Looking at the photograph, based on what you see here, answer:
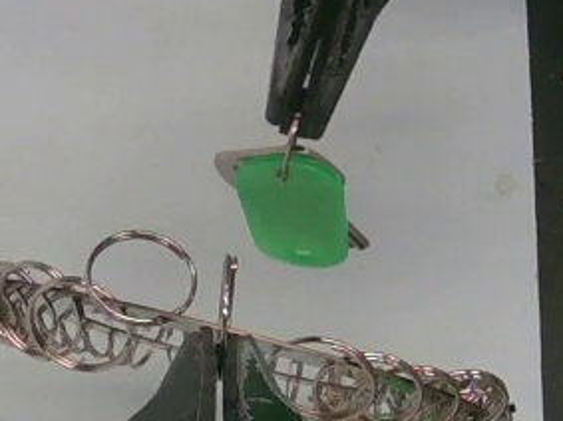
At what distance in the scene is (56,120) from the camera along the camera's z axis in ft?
1.638

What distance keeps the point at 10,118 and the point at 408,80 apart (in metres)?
0.256

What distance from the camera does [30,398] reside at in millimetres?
429

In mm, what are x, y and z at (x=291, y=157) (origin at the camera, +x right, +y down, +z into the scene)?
(2, -10, 156)

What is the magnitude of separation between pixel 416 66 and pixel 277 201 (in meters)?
0.336

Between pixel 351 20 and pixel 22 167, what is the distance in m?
0.397

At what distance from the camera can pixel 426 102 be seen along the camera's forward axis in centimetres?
46.6

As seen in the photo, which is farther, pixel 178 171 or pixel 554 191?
pixel 178 171

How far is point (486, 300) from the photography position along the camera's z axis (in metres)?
0.416

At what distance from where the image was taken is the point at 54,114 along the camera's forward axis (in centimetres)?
50.1

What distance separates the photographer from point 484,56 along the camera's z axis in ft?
1.551

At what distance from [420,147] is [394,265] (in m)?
0.073

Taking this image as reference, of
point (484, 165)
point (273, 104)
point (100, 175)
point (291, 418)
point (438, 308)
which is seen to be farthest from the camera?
point (100, 175)

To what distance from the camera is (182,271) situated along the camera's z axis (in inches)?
17.55

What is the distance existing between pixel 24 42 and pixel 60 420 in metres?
0.260

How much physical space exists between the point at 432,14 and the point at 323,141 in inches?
4.22

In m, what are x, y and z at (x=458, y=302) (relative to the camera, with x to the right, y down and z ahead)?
(0.093, 0.049, 0.417)

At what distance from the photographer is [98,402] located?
42.3 centimetres

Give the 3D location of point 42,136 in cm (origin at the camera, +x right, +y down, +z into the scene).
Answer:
(-15.4, -4.8, 49.6)

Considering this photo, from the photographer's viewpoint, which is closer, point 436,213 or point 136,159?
point 436,213

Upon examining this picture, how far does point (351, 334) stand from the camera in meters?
0.418

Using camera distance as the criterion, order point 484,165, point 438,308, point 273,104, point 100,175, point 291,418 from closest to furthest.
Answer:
1. point 291,418
2. point 273,104
3. point 438,308
4. point 484,165
5. point 100,175

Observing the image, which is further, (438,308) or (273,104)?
(438,308)
